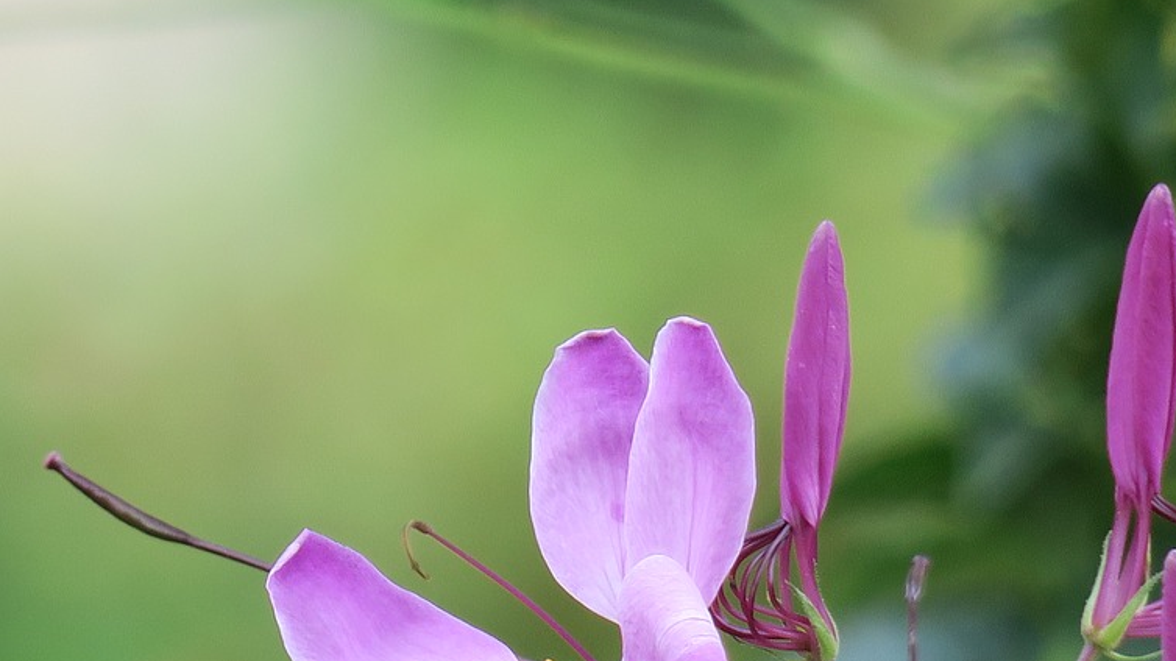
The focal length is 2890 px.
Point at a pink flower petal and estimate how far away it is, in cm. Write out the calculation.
Pixel: (1147, 349)
Endpoints: (1134, 496), (1162, 186)
Size in the image = √((1162 − 1134)² + (496 − 186)²) = 311 px
Physical size ≈ 1.9 cm
Depth = focal length × physical size ÷ size in the image = 2890 × 1.9 ÷ 311 = 17.7 cm
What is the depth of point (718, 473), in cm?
17.2
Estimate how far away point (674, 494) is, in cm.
17.3
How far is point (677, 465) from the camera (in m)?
0.17
